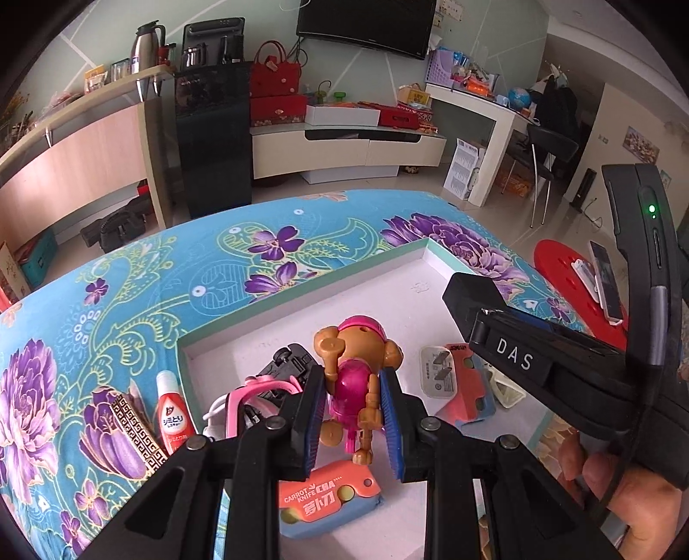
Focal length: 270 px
(1) 300 millimetres: is the orange knife pack at (x=330, y=496) farther than that from the camera?
1: No
2: Yes
Solution: 1
(2) the depth at the point at (x=343, y=414)?
1: 118 millimetres
2: 224 millimetres
3: 426 millimetres
Solution: 1
(3) Could you estimate how far the flowered bedspread at (x=181, y=276) is from the camera?
1: 403 millimetres
2: 250 millimetres
3: 155 millimetres
4: 649 millimetres
Solution: 2
(4) Which of the point at (x=413, y=82) and the pink strap at (x=259, y=388) is the camera farther from?
1: the point at (x=413, y=82)
2: the pink strap at (x=259, y=388)
Solution: 1
(5) What's the camera depth reading for the toy puppy at (x=355, y=379)?
1: 54 millimetres
2: 115 millimetres
Solution: 2
(6) What's the straight distance from the pink strap at (x=259, y=388) over to the flowered bedspread at (x=181, y=276)?
1: 191 millimetres
2: 101 millimetres
Solution: 1
